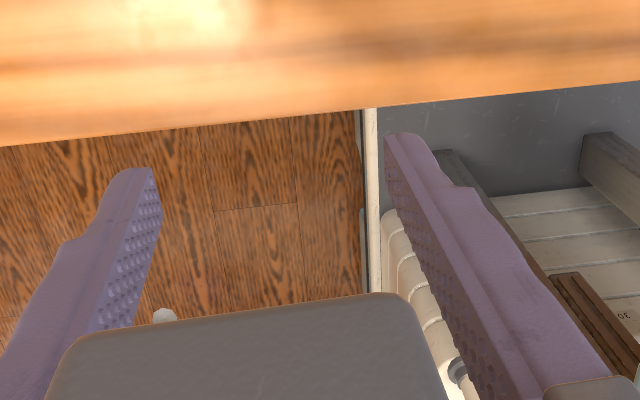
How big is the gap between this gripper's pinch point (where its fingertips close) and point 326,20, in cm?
22.2

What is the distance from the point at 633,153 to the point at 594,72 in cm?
65.4

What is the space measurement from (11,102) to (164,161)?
0.867 m

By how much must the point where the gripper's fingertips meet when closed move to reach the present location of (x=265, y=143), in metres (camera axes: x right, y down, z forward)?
(-0.104, -0.115, 1.058)

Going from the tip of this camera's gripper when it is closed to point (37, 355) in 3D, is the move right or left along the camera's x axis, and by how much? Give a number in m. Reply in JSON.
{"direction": "left", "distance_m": 0.033}

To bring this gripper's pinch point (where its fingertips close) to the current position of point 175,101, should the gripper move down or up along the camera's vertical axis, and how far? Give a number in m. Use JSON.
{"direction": "up", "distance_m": 0.059}

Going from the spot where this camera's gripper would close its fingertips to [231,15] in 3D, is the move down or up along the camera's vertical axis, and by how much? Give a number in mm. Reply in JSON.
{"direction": "up", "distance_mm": 108}

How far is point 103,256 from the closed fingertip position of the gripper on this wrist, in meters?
0.060

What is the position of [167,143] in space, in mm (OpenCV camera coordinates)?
(-325, -120, 1204)

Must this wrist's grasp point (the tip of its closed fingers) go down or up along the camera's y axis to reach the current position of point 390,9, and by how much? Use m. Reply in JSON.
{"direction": "up", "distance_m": 0.115}

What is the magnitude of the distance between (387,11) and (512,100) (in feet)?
2.292

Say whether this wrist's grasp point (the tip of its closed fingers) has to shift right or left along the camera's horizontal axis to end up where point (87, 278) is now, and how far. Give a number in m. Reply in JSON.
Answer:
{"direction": "left", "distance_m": 0.032}

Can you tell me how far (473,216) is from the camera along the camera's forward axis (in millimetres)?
120

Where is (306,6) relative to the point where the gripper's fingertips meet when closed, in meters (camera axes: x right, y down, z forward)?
(0.006, -0.115, 0.188)

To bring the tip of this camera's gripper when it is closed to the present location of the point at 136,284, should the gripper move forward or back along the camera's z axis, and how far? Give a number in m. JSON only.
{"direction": "back", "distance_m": 0.034}

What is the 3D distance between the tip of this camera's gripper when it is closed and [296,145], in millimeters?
1073

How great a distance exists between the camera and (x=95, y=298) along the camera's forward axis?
0.109 m

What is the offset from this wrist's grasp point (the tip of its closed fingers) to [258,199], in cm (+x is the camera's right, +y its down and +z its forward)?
(-12.6, 0.6, 112.2)

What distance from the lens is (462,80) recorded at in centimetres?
38.9

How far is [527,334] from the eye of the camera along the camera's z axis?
88 millimetres
